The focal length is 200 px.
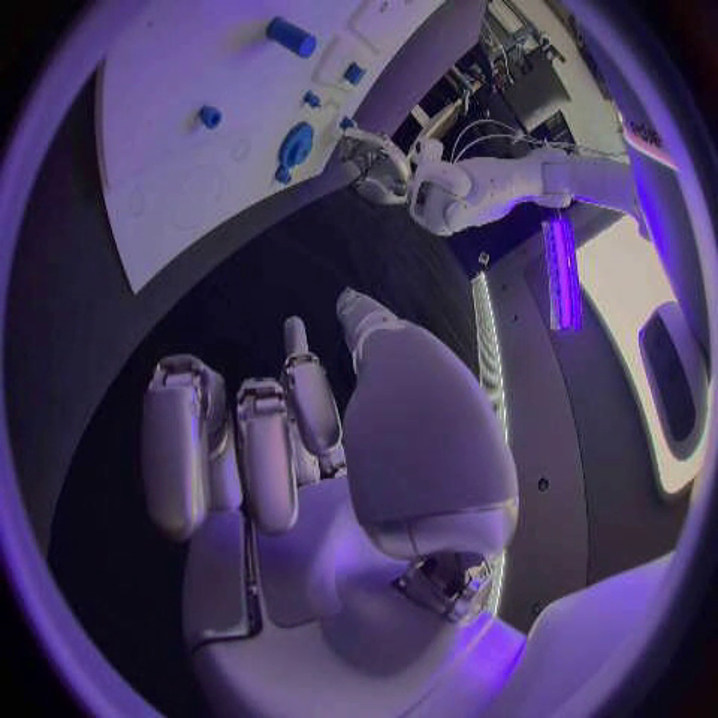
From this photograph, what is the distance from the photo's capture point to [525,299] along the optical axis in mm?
1797

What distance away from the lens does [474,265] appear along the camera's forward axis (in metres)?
2.842

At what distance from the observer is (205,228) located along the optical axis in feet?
0.635

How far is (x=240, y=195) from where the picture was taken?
212 millimetres

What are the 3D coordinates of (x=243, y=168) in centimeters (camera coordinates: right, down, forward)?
(-13.1, -18.3, 17.9)

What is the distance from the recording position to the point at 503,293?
7.175 feet

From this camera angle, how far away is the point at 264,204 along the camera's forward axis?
0.990ft

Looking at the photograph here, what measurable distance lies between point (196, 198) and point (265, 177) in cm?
11.8

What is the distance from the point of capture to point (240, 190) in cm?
20.5

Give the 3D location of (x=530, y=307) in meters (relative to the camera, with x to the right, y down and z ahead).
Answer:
(1.948, -0.459, 1.696)

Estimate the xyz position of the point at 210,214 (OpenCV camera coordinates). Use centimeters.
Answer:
(-17.4, -14.1, 18.5)

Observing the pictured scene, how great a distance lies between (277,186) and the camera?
0.904ft

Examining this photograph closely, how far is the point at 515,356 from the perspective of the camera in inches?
63.89
